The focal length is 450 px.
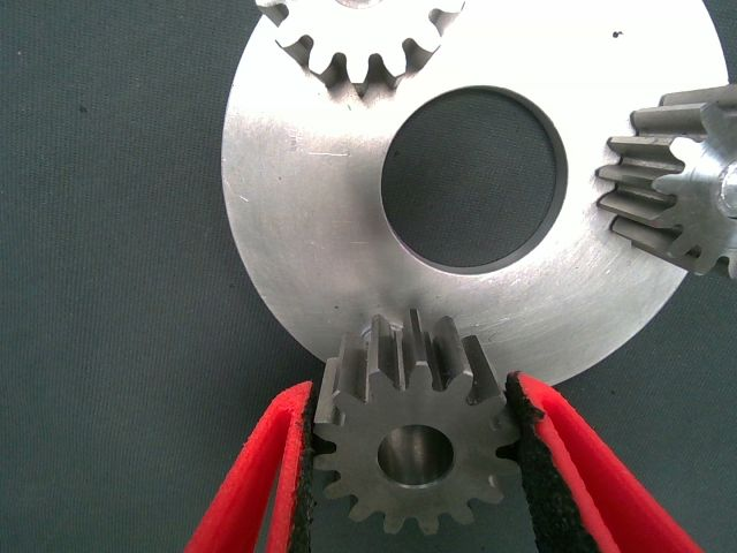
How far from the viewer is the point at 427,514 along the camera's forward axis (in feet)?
0.305

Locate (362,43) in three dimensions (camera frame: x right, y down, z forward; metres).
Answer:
(-0.002, -0.047, 0.086)

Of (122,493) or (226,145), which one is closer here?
(226,145)

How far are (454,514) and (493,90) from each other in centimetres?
10.5

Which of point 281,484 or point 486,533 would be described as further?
point 486,533

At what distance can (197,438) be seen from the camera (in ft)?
0.510

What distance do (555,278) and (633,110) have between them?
49 mm

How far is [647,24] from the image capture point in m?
0.109

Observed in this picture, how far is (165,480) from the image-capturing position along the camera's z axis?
0.161 metres

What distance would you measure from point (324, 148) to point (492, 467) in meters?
0.087

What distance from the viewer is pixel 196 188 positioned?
0.128 m

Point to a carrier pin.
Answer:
(728,186)

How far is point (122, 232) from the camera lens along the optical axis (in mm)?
131

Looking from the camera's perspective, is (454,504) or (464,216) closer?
(454,504)

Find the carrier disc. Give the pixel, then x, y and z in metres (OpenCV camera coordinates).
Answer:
[311, 209], at (-0.017, -0.021, 0.124)

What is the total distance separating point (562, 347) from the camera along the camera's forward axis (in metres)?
0.137

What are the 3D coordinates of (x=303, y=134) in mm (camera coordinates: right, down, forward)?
(-18, -40, 117)

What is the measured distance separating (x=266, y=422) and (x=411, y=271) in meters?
0.065

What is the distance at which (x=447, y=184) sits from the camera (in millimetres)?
127
